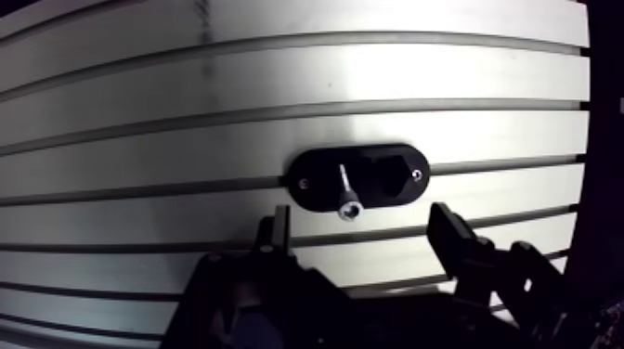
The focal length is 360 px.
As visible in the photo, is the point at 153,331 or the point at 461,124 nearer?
the point at 461,124

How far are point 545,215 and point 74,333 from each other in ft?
1.635

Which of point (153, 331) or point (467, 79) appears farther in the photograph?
point (153, 331)

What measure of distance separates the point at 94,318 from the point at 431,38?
0.398 metres

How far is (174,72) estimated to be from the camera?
0.236m

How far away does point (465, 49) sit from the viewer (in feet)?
0.762

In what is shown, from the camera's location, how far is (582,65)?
23.2 centimetres

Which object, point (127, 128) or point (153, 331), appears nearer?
point (127, 128)

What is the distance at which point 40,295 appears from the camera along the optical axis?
0.293 meters

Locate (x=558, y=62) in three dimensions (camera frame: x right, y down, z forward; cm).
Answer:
(22.1, -9.9, 23.2)

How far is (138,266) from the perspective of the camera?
0.280 meters

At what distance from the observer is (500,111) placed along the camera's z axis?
0.805ft

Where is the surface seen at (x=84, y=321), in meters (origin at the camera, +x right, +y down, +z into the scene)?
(-0.222, 0.149, 0.300)

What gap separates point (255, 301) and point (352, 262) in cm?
16.5

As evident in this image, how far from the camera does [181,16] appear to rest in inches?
8.83

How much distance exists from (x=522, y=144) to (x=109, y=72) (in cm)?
33.5

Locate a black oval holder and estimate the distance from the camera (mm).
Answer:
[395,174], 241 mm

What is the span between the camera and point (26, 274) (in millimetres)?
285
